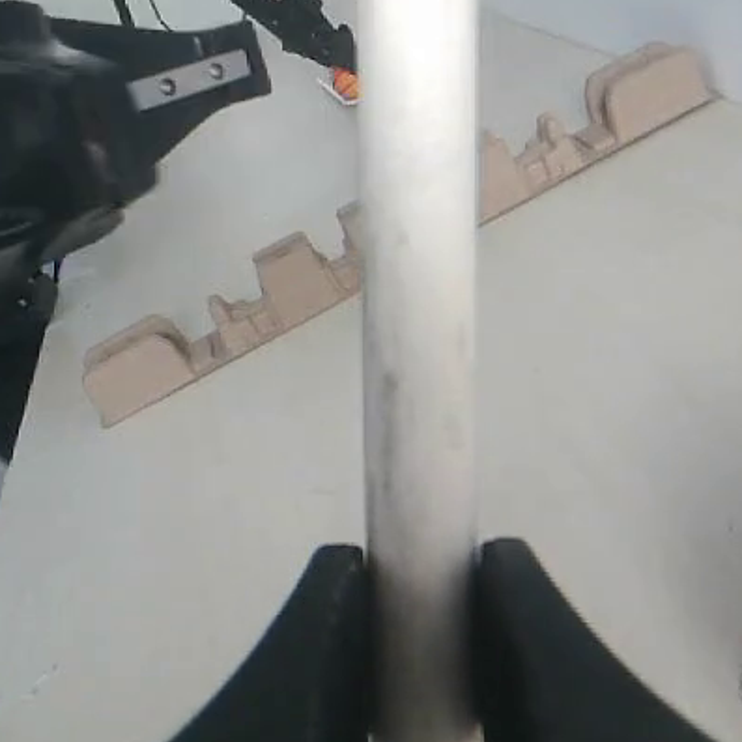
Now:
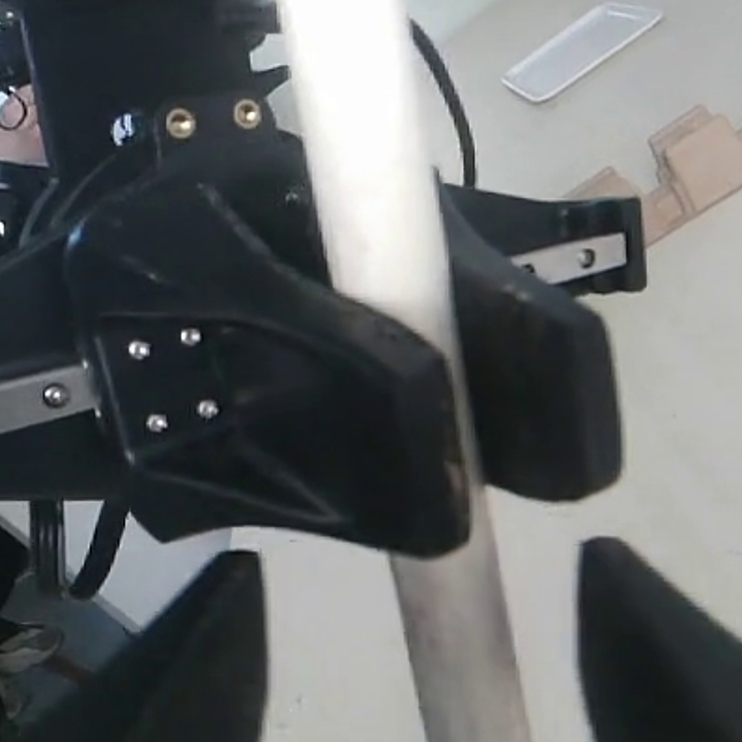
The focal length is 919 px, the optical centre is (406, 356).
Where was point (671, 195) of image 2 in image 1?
hidden
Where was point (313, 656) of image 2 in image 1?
[67, 628]
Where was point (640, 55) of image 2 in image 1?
hidden
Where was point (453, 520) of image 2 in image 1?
moved
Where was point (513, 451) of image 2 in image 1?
moved
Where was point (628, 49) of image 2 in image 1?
hidden
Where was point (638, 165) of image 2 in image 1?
hidden
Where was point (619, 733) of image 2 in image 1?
on the gripper
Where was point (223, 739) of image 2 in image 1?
on the gripper
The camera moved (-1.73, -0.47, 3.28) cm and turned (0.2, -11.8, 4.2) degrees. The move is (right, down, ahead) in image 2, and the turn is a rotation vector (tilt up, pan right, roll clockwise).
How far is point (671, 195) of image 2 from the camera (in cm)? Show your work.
Match in image 1: hidden, so can't triangulate
Depth: about 72.2 cm
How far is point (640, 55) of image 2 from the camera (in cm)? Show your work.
Match in image 1: hidden, so can't triangulate
Depth: about 106.8 cm
